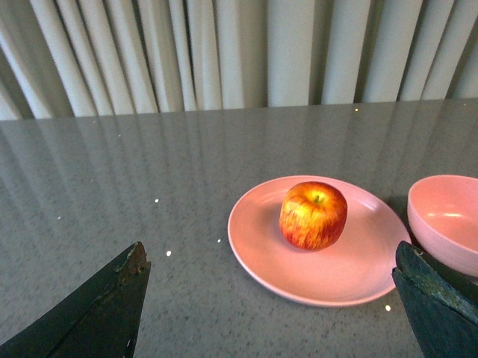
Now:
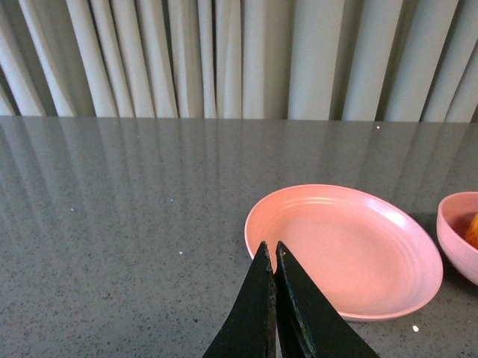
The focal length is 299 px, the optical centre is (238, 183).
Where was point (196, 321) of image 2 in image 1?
[186, 318]
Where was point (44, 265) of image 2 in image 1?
[37, 277]
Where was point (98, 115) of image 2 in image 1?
[76, 115]
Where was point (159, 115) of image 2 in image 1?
[139, 111]
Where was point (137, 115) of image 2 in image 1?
[117, 113]
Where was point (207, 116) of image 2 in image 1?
[187, 109]
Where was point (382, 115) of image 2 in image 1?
[360, 96]
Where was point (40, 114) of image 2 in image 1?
[16, 118]
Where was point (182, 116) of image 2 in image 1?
[162, 111]
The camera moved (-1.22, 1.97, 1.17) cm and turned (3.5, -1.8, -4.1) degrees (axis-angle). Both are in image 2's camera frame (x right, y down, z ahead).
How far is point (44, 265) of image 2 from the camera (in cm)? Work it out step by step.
Same point in image 1: (37, 277)
Lens distortion: small
With the camera's turn undone = (37, 277) rotated by (-3.5, 1.8, 4.1) degrees = (40, 281)
Shift in y = 281 - 265 = 16 px
Pixels from centre = 281 - 183 = 98 px
Depth = (focal length * move down - pixels from centre * move ahead) / shift = (299 * 1.97 - 98 * 1.17) / 16 = (589.03 - 114.66) / 16 = 474.37 / 16 = 29.6 cm
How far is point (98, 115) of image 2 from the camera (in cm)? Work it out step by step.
Same point in image 1: (76, 115)
Lens distortion: small
With the camera's turn undone = (76, 115) rotated by (-3.5, 1.8, 4.1) degrees = (94, 124)
Shift in y = 124 - 115 = 9 px, too small to triangulate
Depth by eye ~ 70.0 cm
